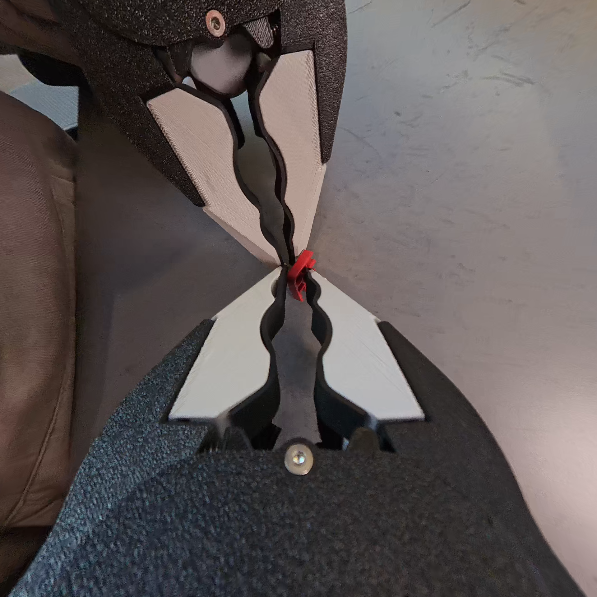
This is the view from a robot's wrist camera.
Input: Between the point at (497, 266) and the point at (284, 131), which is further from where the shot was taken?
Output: the point at (497, 266)
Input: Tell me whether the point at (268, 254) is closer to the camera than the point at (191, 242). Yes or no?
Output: yes
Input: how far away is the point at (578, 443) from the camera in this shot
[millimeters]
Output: 131 mm
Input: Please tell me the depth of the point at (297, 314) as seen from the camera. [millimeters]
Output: 167 mm
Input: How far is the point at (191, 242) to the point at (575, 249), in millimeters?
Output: 242 mm
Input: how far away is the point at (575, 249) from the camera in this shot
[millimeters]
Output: 142 mm
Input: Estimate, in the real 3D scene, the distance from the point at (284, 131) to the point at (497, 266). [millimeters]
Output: 140 mm
